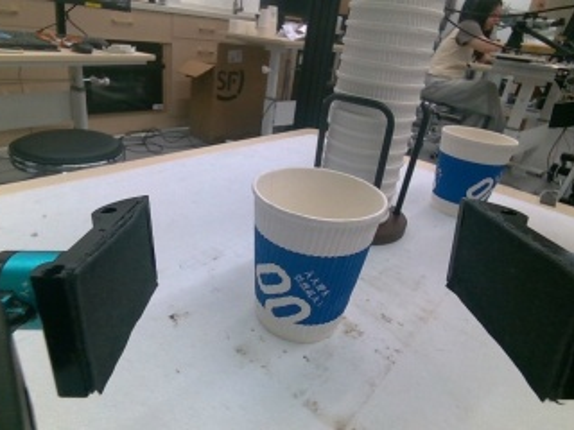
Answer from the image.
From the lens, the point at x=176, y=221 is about 14.2 inches away.
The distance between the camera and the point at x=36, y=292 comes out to 2.5 inches.
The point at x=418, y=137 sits 15.2 inches from the camera.
